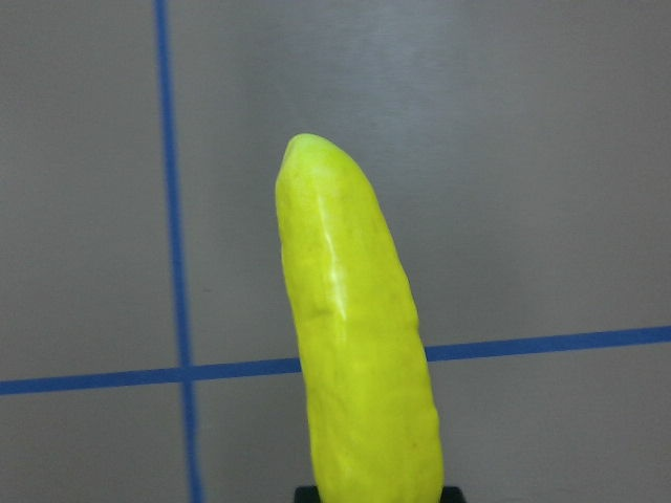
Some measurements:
In the comparison between the spot at (391, 175) and the spot at (311, 394), the closer to the camera is the spot at (311, 394).
Relative to the camera, the spot at (501, 417) sits at a depth of 32 centimeters.
In camera coordinates, the spot at (144, 429) has a depth of 34 centimeters.
The estimated depth of the spot at (156, 296) from the camera is 35 centimeters.
The estimated depth of the spot at (401, 341) from the camera is 14 centimeters.
